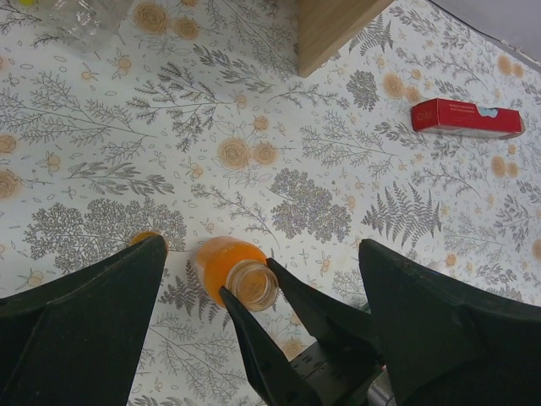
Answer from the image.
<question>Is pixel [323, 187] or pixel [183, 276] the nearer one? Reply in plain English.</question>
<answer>Pixel [183, 276], I think.</answer>
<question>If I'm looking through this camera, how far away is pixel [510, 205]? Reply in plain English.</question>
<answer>Estimated at 0.594 metres.</answer>
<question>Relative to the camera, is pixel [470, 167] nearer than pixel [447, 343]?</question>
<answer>No</answer>
